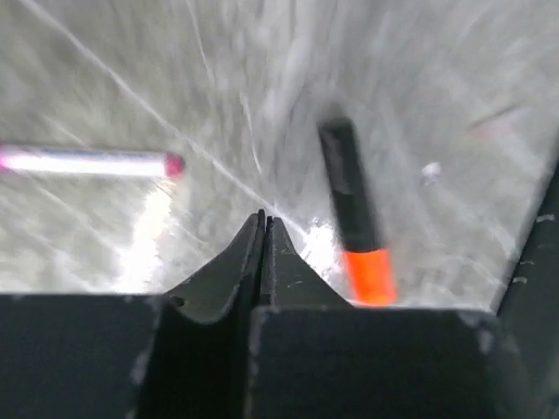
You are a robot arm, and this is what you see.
depth of the pink-capped marker seen at x=21, y=159
Answer:
Approximately 22.7 centimeters.
Would the gripper have to move left or right to meet the pink-capped marker seen at x=21, y=159?
Answer:
Left!
